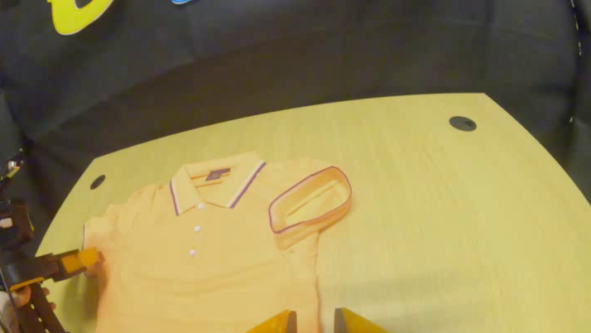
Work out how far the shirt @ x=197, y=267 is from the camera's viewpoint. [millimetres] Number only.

282

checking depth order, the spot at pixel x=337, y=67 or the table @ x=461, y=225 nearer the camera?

table @ x=461, y=225

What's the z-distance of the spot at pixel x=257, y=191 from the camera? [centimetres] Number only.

38.4

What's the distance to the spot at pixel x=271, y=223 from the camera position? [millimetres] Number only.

285

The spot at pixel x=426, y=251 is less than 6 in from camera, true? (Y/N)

N.

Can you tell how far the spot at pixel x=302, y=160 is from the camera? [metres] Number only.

0.427

